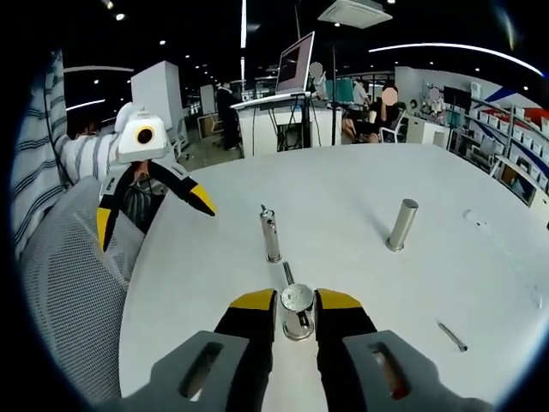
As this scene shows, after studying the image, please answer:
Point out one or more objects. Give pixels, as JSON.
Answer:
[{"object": "loose cotter pin", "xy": [452, 337]}]

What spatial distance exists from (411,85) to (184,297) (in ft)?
19.666

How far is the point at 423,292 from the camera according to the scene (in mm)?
141

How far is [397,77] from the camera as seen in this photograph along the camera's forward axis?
3.560 m

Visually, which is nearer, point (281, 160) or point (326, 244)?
point (326, 244)

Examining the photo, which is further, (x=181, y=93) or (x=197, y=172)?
(x=181, y=93)

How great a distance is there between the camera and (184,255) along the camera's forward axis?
0.213m

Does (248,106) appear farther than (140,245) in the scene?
Yes

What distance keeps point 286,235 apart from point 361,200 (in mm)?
147

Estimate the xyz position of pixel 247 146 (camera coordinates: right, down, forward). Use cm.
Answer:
(-42.6, -71.3, 190.5)

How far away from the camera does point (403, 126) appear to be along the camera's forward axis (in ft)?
8.472

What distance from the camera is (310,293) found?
98 millimetres

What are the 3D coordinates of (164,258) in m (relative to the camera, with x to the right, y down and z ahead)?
(-0.169, 0.067, 0.207)

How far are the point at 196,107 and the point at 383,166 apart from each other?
5358 millimetres

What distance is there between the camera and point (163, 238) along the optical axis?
9.54 inches

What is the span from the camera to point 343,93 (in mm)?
1415

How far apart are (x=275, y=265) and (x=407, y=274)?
0.151 meters

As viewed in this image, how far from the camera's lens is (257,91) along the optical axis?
4.157m
